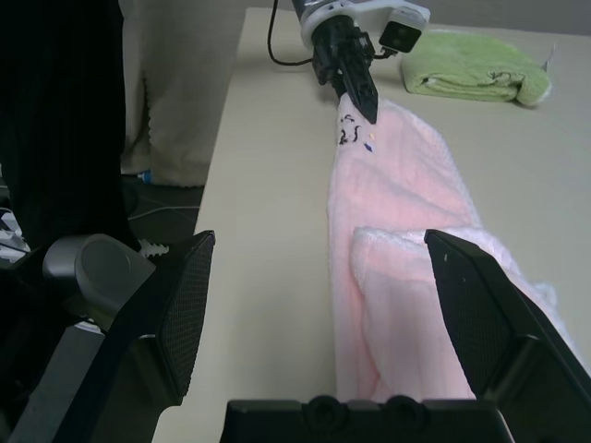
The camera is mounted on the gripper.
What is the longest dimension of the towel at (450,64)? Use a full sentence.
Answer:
Taking its longest dimension, the towel at (450,64) measures about 17.3 cm.
